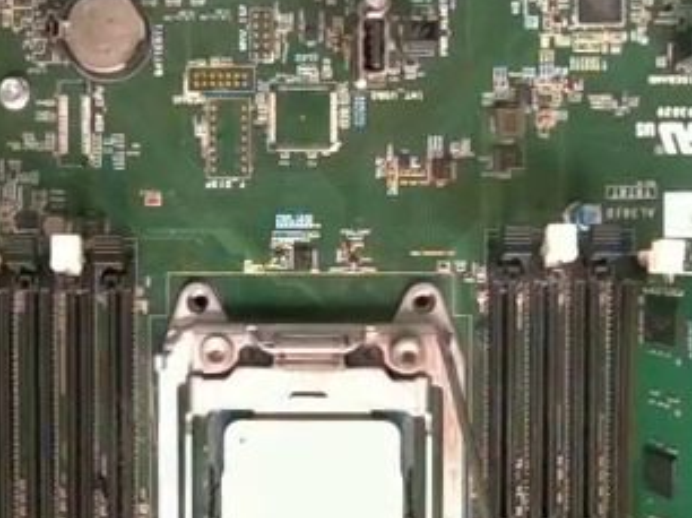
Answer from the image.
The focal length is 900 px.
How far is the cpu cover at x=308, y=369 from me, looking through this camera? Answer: around 22 cm
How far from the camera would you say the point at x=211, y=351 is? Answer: around 22 cm
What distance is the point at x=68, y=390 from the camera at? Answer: around 22 cm
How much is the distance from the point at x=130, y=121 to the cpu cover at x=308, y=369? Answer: around 8 cm
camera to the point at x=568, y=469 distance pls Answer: around 23 cm
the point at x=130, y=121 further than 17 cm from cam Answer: yes
